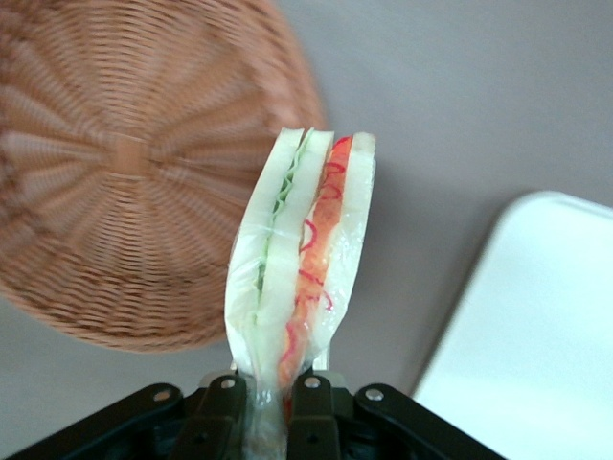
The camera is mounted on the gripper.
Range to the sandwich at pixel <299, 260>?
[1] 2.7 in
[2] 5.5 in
2
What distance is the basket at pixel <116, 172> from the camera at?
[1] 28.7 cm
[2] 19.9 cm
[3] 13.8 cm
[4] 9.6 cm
1
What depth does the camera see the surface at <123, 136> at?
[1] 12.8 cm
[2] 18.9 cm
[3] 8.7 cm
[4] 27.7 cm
4
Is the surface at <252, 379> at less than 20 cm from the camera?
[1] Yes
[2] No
1
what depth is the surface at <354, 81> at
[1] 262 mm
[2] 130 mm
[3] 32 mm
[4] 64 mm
1
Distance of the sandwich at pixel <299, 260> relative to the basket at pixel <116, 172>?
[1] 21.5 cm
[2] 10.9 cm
1
